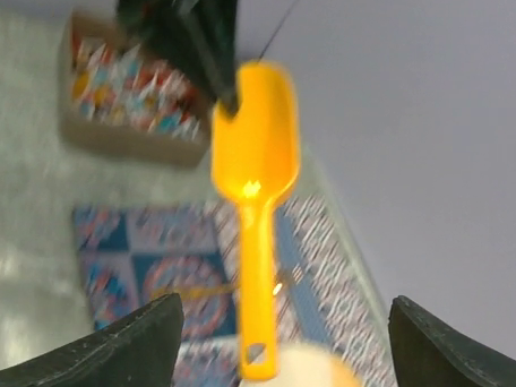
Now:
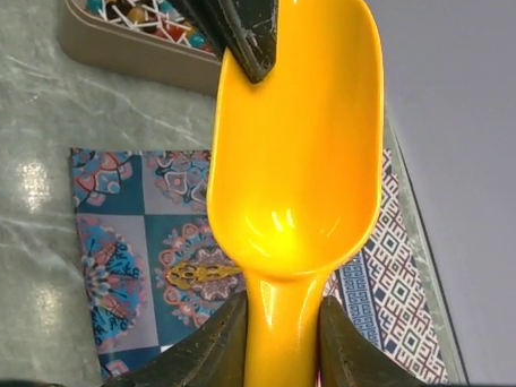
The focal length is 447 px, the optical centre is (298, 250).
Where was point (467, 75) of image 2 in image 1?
[370, 136]
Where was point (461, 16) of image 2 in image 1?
[359, 96]
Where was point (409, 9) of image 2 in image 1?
[323, 95]
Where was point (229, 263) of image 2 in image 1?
[199, 287]
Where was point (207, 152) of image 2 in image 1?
[176, 206]
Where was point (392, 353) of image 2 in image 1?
[340, 357]
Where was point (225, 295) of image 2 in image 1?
[198, 312]
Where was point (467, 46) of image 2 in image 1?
[367, 116]
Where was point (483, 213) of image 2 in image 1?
[399, 237]
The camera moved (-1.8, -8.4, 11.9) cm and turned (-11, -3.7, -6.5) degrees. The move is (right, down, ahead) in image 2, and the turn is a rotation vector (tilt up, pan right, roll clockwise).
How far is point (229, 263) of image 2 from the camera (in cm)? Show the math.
In image 1: (199, 287)
Lens distortion: small
With the camera's turn undone = (199, 287) rotated by (11, 3.7, 6.5) degrees = (230, 191)
Shift in y = 191 - 263 = -72 px
Pixels from centre = 191 - 250 = -59 px
Depth = (focal length * move down - pixels from centre * move ahead) / shift = (447 * (-8.4) - (-59) * 11.9) / (-72) = (-3754.8 - (-702.1)) / (-72) = -3052.7 / (-72) = 42.4 cm
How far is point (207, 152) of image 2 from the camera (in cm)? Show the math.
In image 1: (176, 206)
Lens distortion: small
With the camera's turn undone = (176, 206) rotated by (11, 3.7, 6.5) degrees = (213, 106)
Shift in y = 106 - 152 = -46 px
Pixels from centre = 106 - 250 = -144 px
Depth = (focal length * move down - pixels from centre * move ahead) / shift = (447 * (-8.4) - (-144) * 11.9) / (-46) = (-3754.8 - (-1713.6)) / (-46) = -2041.2 / (-46) = 44.4 cm
